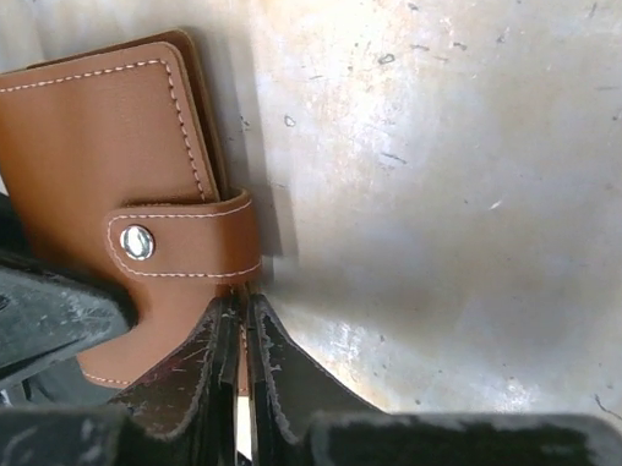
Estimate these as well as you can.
How far does the point at [578, 45] lie from the point of view of this shot? Roughly is fine. Answer: Roughly 9 centimeters
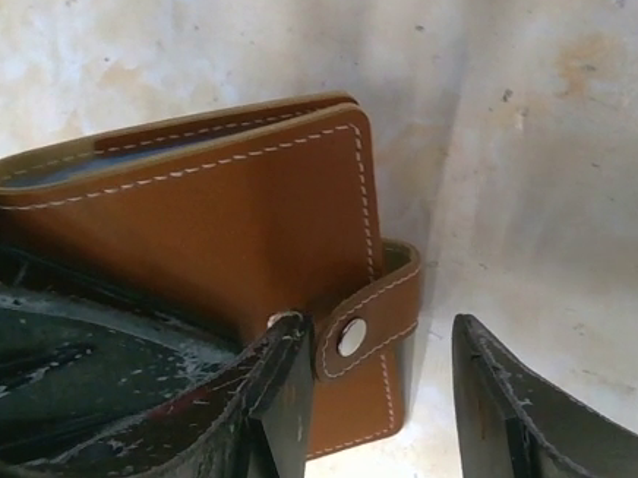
How far does the point at [261, 98] lie from the point of view of this shot? Roughly is fine. Answer: Roughly 19 centimeters
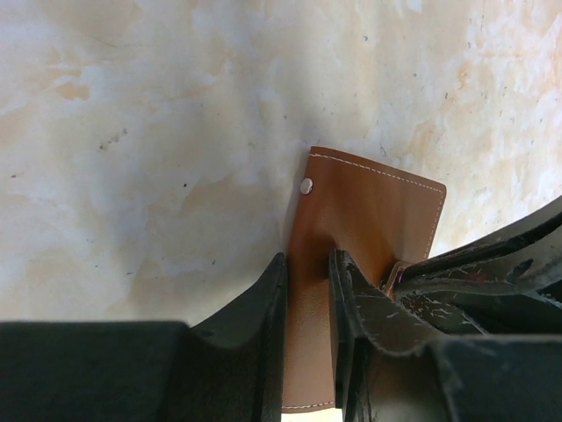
How far does the point at [32, 293] lie from the point of view of this shot? Roughly is fine. Answer: Roughly 11 centimeters
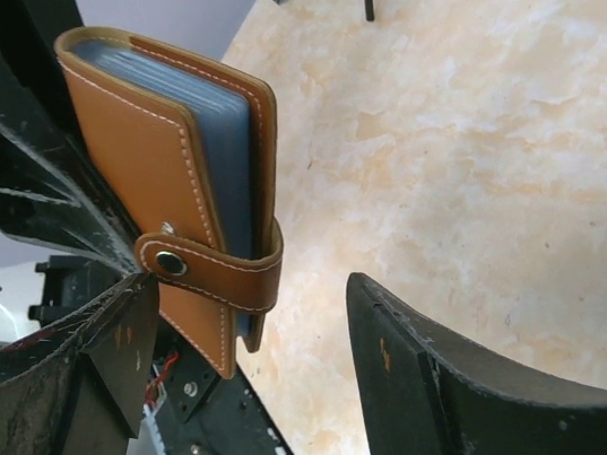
How far does the point at [488, 203] lie from the point of view of this shot? Roughly is fine. Answer: Roughly 33 centimeters
